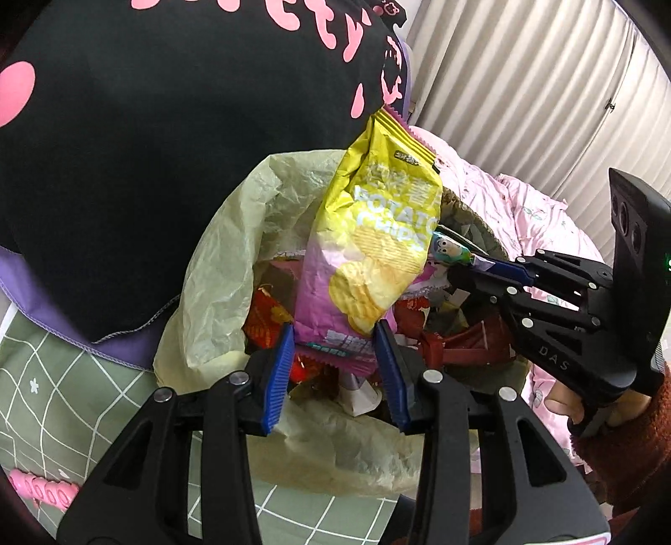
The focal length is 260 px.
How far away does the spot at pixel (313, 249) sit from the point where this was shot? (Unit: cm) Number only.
10.9
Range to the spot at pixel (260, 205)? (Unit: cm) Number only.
14.1
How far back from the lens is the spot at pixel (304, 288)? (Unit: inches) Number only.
4.4
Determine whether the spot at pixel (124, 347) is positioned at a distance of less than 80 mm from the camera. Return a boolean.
false
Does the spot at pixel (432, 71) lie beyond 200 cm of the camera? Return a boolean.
false
